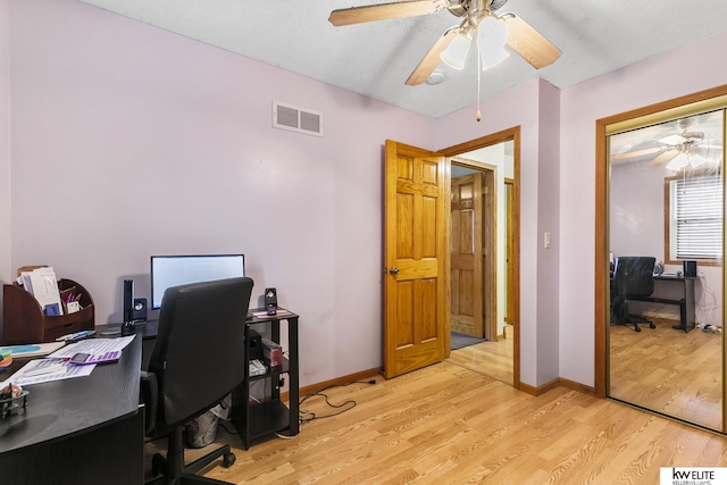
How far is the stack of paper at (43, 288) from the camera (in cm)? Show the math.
Opposite edges: (46, 266), (46, 315)
Real size ≈ 23.8 cm
Apparent size = 315 - 266 = 49 px
Focal length ≈ 330 px
Depth = focal length · real size / apparent size = 330 · 23.8 / 49 = 160.3 cm
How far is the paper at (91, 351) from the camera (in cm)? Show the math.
Opposite edges: (46, 357), (125, 347)
Real size ≈ 35.8 cm
Apparent size = √((125 - 46)² + (357 - 347)²) = 80 px
Depth = focal length · real size / apparent size = 330 · 35.8 / 80 = 147.7 cm
